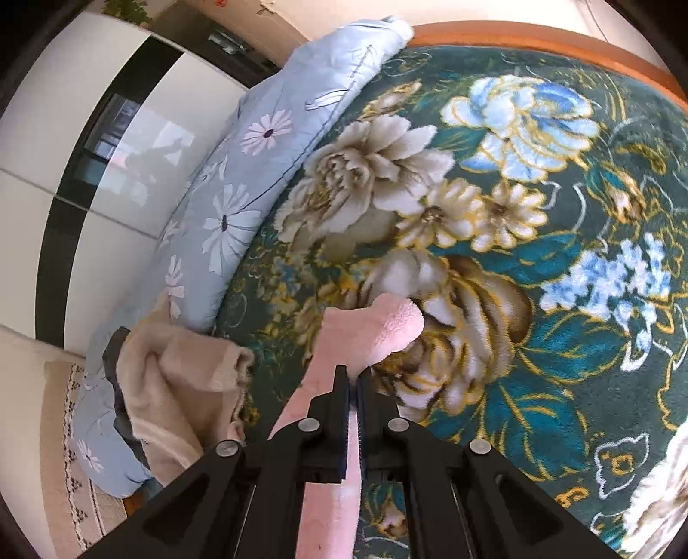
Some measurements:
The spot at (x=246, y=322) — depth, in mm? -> ~390 millimetres
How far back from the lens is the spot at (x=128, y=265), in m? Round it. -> ~1.19 metres
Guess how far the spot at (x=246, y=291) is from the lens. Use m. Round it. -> ~0.41 metres
